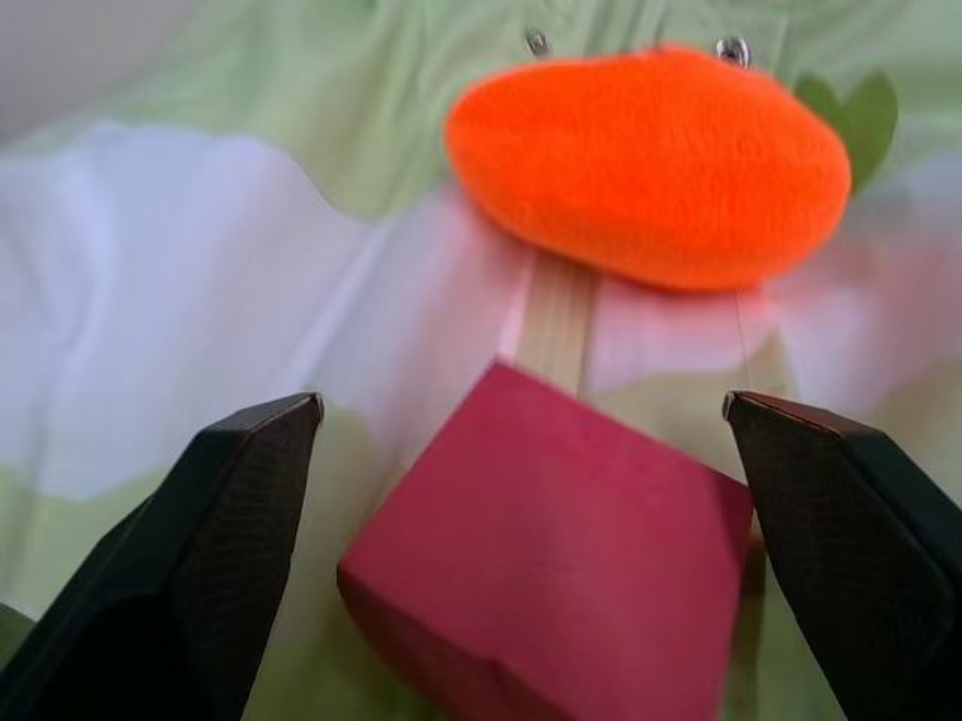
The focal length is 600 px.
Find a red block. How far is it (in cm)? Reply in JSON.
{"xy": [549, 567], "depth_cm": 7.8}
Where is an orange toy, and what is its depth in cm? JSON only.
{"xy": [666, 165], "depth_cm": 12.4}
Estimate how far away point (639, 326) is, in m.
0.142
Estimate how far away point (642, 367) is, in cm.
13.5
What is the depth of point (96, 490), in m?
0.116
